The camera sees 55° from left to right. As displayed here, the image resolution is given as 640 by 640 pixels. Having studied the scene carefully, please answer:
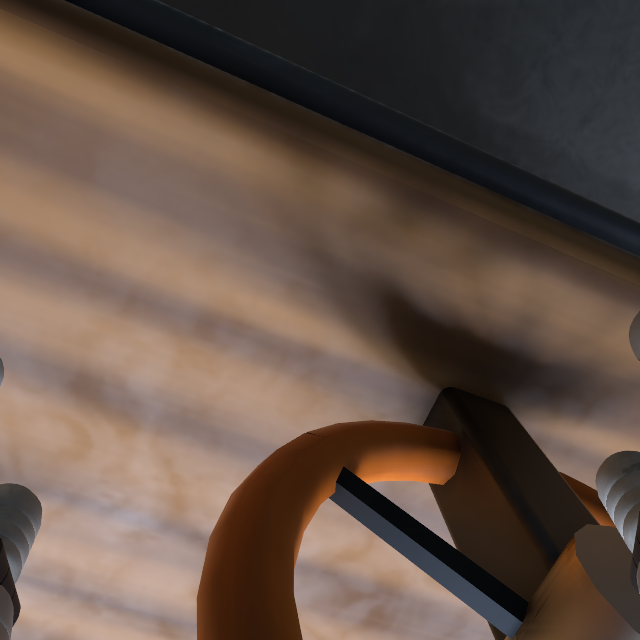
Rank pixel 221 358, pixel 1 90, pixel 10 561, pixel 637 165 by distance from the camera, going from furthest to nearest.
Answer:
pixel 637 165 > pixel 221 358 > pixel 1 90 > pixel 10 561

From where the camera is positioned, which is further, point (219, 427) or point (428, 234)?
point (219, 427)

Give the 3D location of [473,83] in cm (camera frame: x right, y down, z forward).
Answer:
(26.0, -40.0, 103.0)

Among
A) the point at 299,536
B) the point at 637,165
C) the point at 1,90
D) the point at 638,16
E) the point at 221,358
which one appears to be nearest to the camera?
the point at 299,536

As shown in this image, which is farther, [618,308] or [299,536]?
[618,308]

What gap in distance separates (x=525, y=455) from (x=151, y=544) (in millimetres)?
173

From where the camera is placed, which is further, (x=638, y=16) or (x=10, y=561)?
(x=638, y=16)

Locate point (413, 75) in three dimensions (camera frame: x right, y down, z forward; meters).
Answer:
(0.156, -0.409, 1.017)

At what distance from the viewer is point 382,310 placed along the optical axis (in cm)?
25.2

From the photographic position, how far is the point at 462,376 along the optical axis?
0.873 ft

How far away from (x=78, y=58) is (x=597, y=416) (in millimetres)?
260

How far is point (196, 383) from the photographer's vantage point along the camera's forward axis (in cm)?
25.6

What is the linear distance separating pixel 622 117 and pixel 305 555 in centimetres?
105.8

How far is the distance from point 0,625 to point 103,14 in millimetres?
222

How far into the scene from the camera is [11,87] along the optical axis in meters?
0.211

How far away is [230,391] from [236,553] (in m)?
0.129

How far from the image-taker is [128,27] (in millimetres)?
243

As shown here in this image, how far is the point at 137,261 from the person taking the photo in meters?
0.236

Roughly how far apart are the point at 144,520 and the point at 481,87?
966 millimetres

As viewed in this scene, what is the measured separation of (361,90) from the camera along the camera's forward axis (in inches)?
40.06

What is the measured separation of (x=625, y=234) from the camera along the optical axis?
0.960 feet

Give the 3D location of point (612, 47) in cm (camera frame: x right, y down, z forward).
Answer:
(49.5, -46.1, 102.9)

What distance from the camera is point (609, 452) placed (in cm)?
28.7
